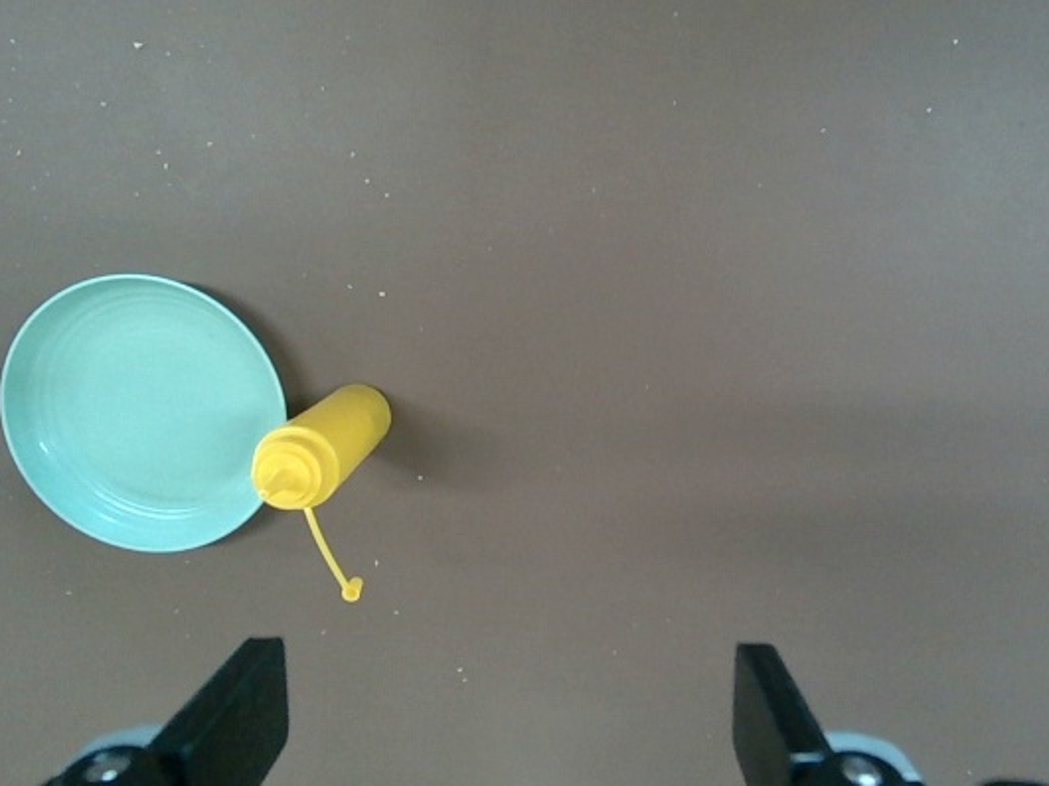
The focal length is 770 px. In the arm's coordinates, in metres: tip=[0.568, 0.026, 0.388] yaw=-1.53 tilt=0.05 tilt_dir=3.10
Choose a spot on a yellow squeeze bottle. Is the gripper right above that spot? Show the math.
Yellow squeeze bottle: pixel (307, 457)
Spot straight below the gripper: (549, 378)
Gap right in the image ≈ -0.127 m
Gap up in the image ≈ -0.018 m
Image right, in the arm's axes = (cos(yaw), sin(yaw)) = (cos(-1.53), sin(-1.53)) = (0.041, -0.999)
Image up, in the arm's axes = (-sin(yaw), cos(yaw)) = (0.999, 0.041)
Move = gap right × image right + gap up × image up = -0.127 × (0.041, -0.999) + (-0.018) × (0.999, 0.041) = (-0.023, 0.126) m
New position = tip + move = (0.568, 0.026) + (-0.023, 0.126) = (0.545, 0.152) m
Length of the move = √((-0.023)² + 0.126²) = 0.128 m
Lined up (within 0.02 m)? 0.128 ≥ 0.02, so no
